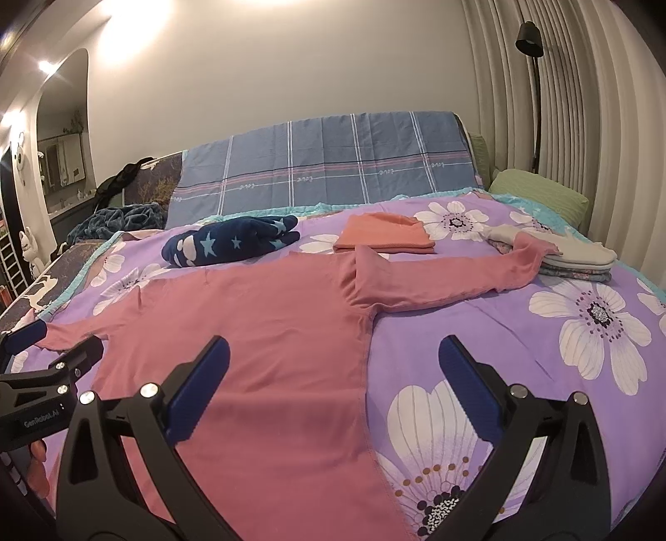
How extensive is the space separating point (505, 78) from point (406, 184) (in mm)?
894

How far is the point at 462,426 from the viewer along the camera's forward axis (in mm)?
165

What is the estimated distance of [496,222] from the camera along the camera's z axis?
0.627 m

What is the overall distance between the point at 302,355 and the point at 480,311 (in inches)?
8.58

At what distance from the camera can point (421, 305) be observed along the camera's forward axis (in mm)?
294

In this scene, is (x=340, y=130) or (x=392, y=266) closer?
(x=392, y=266)

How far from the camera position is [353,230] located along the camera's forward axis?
0.566 metres

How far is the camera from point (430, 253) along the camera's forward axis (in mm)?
444

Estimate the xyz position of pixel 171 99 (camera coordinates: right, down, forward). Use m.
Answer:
(-0.983, -1.000, 1.076)

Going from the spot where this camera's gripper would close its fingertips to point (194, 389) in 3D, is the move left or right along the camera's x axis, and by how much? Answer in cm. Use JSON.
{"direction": "left", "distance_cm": 5.0}

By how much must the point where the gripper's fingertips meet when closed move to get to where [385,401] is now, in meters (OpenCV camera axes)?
(0.046, 0.089, 0.078)

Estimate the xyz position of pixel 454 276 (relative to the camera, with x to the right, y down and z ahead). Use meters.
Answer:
(0.170, 0.018, 0.333)

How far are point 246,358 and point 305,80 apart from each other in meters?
1.380

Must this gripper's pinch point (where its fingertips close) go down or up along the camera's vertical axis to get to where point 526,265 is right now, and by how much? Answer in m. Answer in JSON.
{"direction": "up", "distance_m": 0.034}

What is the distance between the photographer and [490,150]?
4.003 feet

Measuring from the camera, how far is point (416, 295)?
0.309 m

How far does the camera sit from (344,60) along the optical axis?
3.514 ft

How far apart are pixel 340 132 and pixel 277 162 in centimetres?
32.6

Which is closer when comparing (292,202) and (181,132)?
(292,202)

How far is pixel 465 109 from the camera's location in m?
1.198

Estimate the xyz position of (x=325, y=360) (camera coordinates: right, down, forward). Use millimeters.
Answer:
(-9, 103, 259)

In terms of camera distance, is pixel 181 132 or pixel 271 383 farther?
pixel 181 132

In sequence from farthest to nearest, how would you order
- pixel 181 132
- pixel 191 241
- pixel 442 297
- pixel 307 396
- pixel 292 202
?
pixel 181 132, pixel 292 202, pixel 191 241, pixel 442 297, pixel 307 396

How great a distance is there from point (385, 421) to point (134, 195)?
1.577 meters

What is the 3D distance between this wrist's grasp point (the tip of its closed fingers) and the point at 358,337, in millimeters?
159

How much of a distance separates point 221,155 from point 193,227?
0.483 m

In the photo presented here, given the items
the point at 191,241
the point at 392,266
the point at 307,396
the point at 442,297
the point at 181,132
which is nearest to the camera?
the point at 307,396
